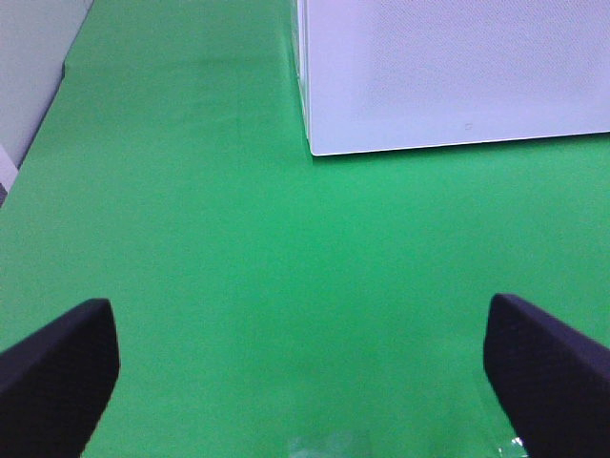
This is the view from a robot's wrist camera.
distance camera the surface at <258, 320>
Measure in cm. Number only.
=> 42.1
how far apart the surface at <357, 171> and the surface at <437, 213>
Measure in cm. Number only.
=> 10.4
Is the surface at <357, 171> farther from the camera than the surface at <383, 61>? True or false?
=> true
Camera-to-surface at <167, 423> range? Measure in cm. Number only.
=> 36.4
between the surface at <37, 156> and the surface at <527, 385> which is further from camera
=> surface at <37, 156>
